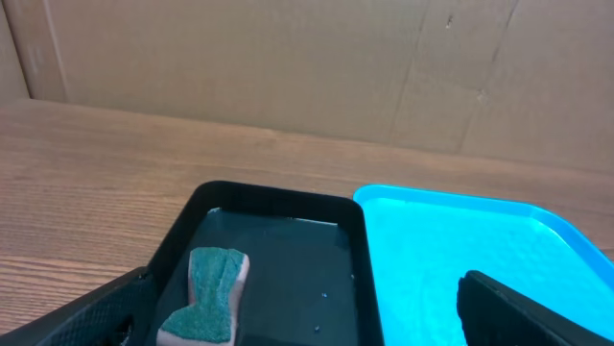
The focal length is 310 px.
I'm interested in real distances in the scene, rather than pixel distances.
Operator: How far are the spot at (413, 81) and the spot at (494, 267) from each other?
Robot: 34.4 cm
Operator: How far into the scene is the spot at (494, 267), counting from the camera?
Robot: 35.3 cm
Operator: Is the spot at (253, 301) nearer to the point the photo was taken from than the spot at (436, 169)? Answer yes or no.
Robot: Yes
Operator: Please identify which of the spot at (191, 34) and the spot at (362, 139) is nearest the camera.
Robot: The spot at (191, 34)
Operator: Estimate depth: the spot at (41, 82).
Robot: 58.2 cm
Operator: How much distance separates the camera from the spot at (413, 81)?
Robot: 56.1 cm
